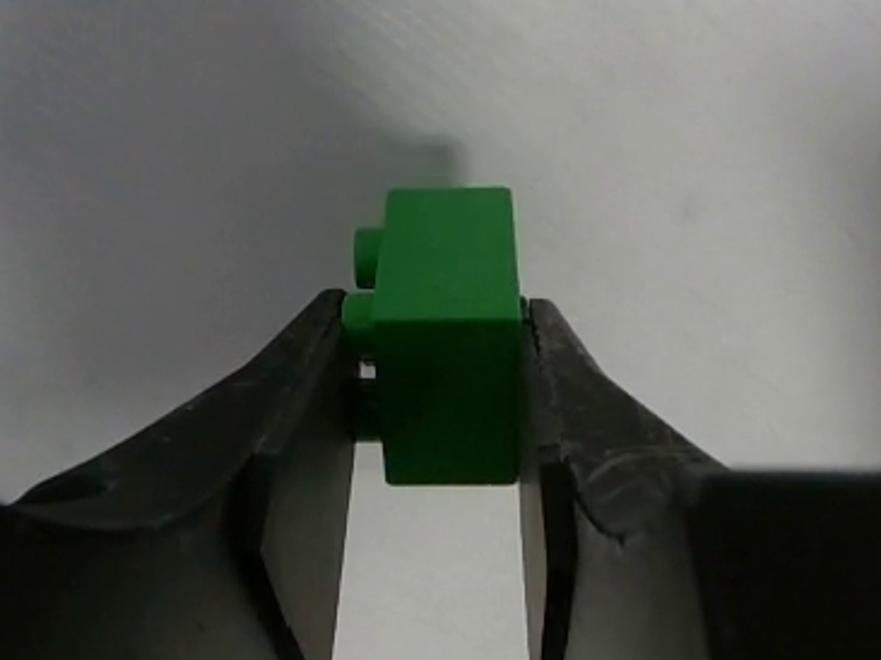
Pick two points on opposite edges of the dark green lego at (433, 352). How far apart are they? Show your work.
Actual span: about 4.3 cm
Edges: (433, 191), (433, 482)
Apparent span = 482 - 191 = 291 px
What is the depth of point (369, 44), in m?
0.147
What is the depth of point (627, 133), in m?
0.164
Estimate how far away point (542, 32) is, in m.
0.151
